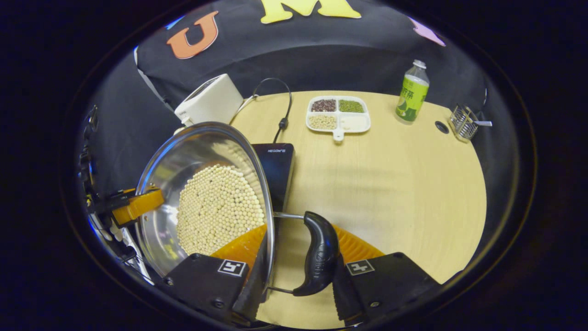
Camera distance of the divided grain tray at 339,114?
about 34.2cm
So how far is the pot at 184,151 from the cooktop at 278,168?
about 16.7cm
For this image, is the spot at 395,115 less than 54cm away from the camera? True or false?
true
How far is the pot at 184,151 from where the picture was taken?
about 18.9cm
